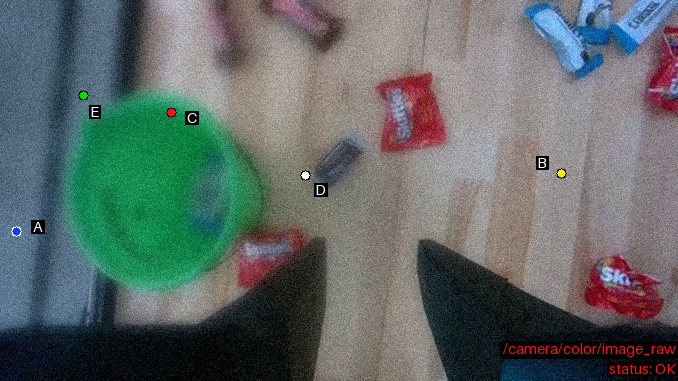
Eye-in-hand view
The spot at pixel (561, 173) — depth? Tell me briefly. 35.4 cm from the camera.
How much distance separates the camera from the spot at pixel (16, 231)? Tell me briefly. 151.1 cm.
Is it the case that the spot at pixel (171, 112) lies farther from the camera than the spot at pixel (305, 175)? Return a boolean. false
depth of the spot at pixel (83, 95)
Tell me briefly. Around 143.3 cm.
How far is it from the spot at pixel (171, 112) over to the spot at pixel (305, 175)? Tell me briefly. About 15.6 cm, straight-line.
